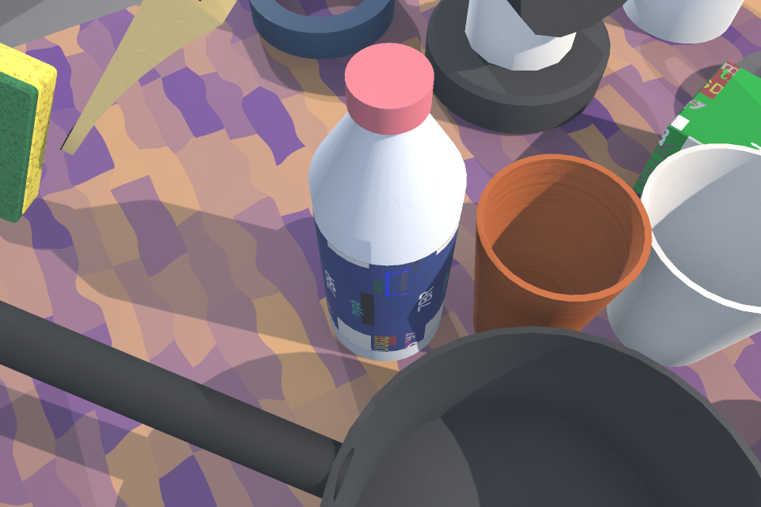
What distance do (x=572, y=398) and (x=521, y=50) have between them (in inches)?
8.45

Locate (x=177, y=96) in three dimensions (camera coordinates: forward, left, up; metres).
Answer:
(0.466, 0.140, 0.108)

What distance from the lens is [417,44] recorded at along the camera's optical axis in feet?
1.612

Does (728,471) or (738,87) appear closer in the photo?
(728,471)

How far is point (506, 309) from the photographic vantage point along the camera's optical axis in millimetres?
306

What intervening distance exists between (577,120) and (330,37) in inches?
6.99

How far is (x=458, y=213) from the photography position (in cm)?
27.5

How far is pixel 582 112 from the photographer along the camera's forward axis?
0.454 meters

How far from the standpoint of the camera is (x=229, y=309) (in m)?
0.387

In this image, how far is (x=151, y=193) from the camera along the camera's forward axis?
0.426m

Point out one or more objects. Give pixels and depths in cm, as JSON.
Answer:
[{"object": "cup", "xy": [705, 248], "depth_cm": 37.2}]

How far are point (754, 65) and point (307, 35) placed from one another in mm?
300

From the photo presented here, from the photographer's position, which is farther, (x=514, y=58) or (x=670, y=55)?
(x=670, y=55)

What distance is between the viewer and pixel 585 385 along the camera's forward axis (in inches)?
12.23

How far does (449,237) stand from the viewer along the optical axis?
28.2cm

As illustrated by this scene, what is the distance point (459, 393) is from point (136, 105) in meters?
0.297

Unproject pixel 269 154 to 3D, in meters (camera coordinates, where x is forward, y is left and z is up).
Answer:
(0.442, 0.072, 0.064)
